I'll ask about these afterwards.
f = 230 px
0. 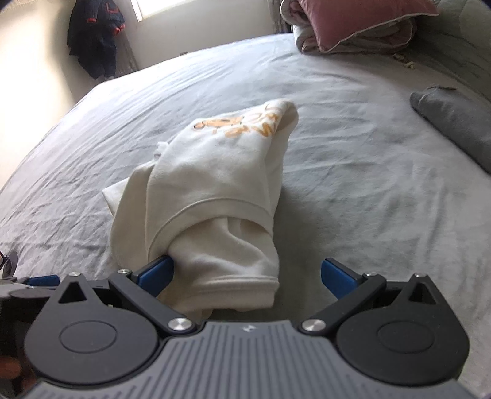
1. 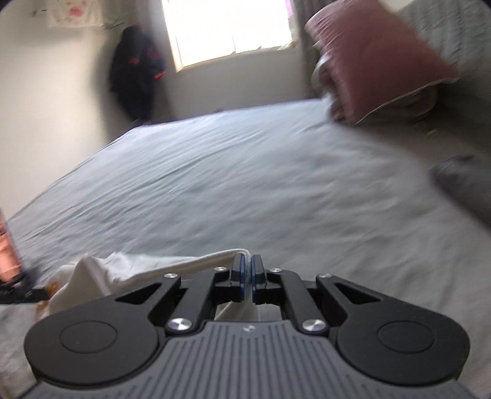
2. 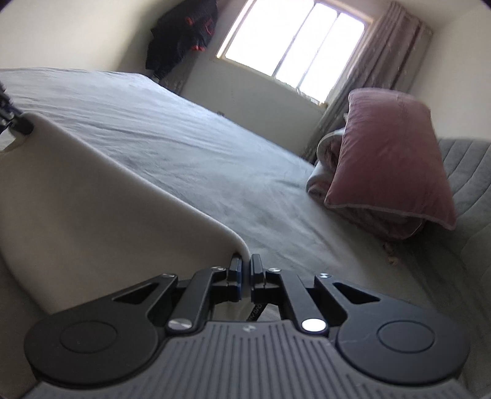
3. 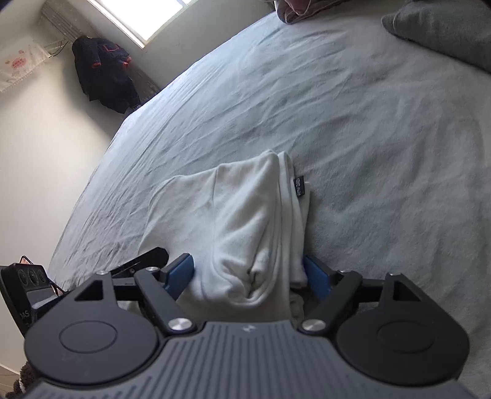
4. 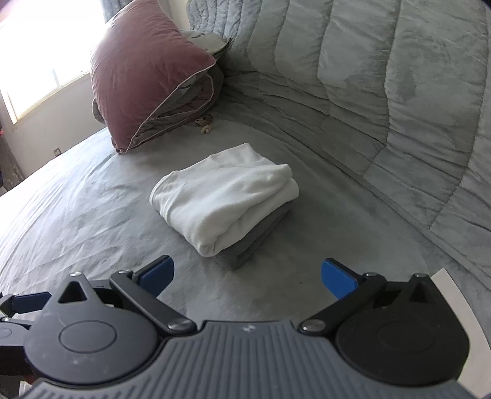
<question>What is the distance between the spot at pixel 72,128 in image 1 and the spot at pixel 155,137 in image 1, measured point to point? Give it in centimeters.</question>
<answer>about 120.1 cm</answer>
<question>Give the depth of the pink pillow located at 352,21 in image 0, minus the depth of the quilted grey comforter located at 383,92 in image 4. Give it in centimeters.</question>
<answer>18.3 cm</answer>
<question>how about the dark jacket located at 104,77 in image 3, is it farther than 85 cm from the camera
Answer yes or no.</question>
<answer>yes</answer>
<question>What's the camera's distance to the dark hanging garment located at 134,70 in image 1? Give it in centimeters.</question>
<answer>about 190.7 cm</answer>
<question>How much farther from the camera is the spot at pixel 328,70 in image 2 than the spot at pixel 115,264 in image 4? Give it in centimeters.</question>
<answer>179.6 cm</answer>
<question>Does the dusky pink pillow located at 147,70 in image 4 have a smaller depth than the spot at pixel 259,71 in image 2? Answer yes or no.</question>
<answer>yes</answer>
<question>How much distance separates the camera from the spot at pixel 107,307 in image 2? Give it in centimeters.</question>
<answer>about 5.7 cm</answer>
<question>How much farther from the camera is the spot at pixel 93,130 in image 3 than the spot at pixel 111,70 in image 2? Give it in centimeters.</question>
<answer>26.5 cm</answer>
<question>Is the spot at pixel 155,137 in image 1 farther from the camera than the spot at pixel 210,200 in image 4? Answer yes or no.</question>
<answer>yes</answer>
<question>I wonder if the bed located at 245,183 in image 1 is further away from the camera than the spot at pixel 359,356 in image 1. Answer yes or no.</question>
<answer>yes</answer>
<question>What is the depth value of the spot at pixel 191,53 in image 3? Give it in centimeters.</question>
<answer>about 206.6 cm</answer>
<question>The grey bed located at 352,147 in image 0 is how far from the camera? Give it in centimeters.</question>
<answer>about 28.6 cm</answer>
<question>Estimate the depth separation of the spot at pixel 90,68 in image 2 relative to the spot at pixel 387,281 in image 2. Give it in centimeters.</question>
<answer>about 100.9 cm</answer>
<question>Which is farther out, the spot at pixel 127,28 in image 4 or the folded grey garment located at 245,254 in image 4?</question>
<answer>the spot at pixel 127,28 in image 4</answer>
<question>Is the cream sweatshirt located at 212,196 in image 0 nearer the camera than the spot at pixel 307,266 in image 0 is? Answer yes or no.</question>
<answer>yes</answer>
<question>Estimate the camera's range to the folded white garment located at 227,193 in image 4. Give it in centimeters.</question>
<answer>about 28.9 cm</answer>
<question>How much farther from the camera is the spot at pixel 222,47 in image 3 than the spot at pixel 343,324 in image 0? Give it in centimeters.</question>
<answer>97.6 cm</answer>
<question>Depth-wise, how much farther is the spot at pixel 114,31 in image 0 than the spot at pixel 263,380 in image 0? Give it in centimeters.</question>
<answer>about 148.5 cm</answer>
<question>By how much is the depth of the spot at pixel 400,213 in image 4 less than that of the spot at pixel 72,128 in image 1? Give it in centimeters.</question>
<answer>132.0 cm</answer>
